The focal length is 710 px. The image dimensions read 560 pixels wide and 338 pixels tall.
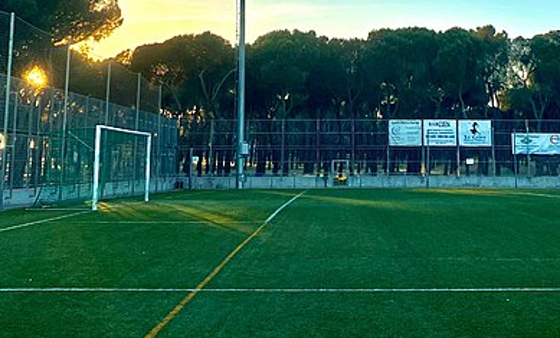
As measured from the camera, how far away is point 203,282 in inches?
349

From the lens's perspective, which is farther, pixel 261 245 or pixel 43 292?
pixel 261 245

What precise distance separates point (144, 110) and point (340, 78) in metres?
26.4

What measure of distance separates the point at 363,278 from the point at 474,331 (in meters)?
2.94

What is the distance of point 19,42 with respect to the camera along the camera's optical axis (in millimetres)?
23822

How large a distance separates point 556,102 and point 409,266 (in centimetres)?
5991

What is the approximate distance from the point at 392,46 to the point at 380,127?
15040 millimetres

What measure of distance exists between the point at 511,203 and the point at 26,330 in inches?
803

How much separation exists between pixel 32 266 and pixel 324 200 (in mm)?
17809

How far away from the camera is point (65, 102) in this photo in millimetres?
27129

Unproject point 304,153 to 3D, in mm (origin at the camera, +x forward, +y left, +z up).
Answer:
(47954, -1713, 1087)

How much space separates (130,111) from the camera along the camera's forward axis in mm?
34688

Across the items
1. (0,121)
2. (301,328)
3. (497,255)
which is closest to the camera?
(301,328)

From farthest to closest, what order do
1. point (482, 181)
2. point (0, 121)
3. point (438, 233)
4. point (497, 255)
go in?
point (482, 181) → point (0, 121) → point (438, 233) → point (497, 255)

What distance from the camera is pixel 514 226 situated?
50.7ft

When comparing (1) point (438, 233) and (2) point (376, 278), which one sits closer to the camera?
(2) point (376, 278)

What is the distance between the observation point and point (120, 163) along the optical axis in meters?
34.0

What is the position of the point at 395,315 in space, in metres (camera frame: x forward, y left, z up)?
(6.78, -1.10, -1.39)

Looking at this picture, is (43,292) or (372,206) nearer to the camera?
(43,292)

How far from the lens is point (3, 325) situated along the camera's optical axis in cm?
678

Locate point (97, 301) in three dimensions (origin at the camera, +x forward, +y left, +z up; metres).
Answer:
(7.84, 1.87, -1.36)

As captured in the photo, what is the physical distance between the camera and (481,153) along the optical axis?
157 feet

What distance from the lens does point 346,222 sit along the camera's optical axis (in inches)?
671
